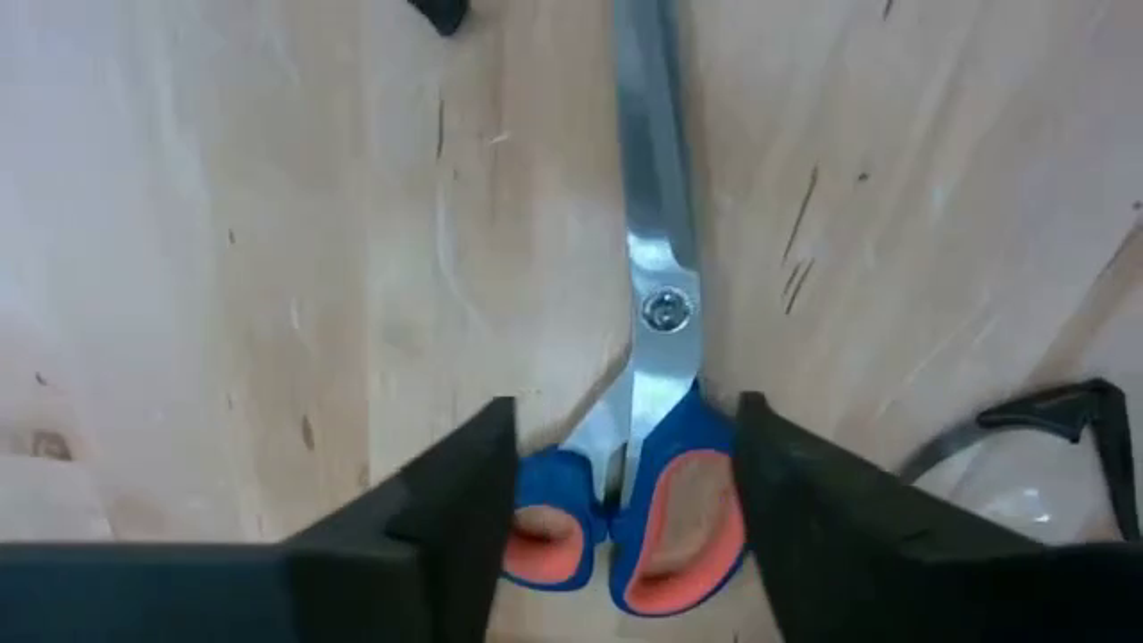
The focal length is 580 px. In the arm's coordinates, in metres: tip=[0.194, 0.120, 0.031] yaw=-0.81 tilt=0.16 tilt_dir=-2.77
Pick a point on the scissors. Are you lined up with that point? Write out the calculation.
Scissors: at (647, 393)
Spot straight below the gripper: (626, 327)
Offset right in the picture ≈ 0.006 m
Offset up in the picture ≈ -0.020 m
Picture right, in the arm's axes = (cos(yaw), sin(yaw)) = (cos(-0.81), sin(-0.81)) = (0.689, -0.724)
Picture up, in the arm's axes = (-sin(yaw), cos(yaw)) = (0.724, 0.689)
Move = offset right × picture right + offset up × picture up = 0.006 × (0.689, -0.724) + (-0.020) × (0.724, 0.689) = (-0.010, -0.018) m
Goal = tip + move = (0.194, 0.120) + (-0.010, -0.018) = (0.184, 0.102) m
Distance to move = √((-0.010)² + (-0.018)²) = 0.021 m
Lined up (within 0.02 m)? 0.021 ≥ 0.02, so no
